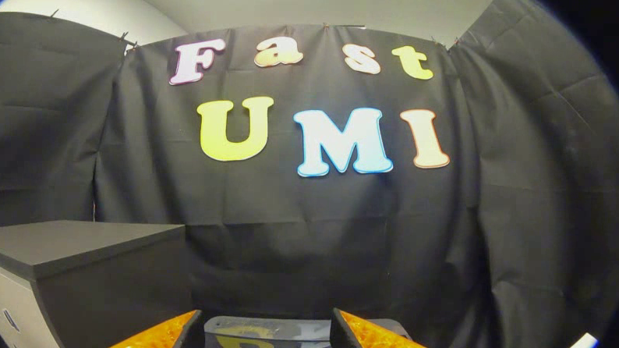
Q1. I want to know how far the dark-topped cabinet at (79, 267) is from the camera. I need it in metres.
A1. 0.158 metres

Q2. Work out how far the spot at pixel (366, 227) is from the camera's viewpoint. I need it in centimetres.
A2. 88.5 centimetres

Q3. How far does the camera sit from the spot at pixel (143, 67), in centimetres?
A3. 106.1 centimetres

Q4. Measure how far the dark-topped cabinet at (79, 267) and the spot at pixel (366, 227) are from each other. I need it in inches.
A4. 33.6 inches

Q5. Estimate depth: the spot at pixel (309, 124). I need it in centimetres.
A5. 100.0 centimetres

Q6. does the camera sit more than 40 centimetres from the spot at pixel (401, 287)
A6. yes

